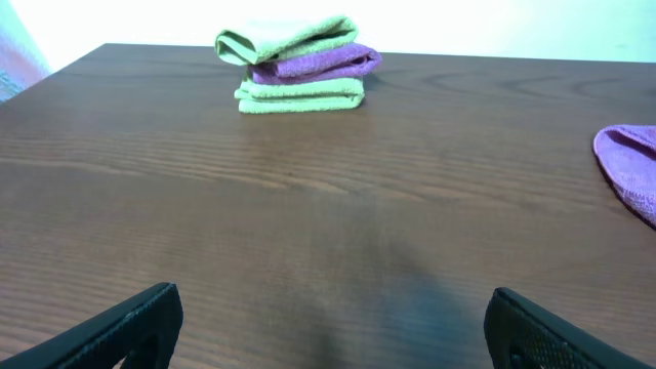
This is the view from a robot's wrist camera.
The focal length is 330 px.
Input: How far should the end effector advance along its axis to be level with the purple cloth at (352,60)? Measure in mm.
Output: 374 millimetres.
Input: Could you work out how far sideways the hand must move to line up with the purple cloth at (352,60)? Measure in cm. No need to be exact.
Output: Right 3 centimetres.
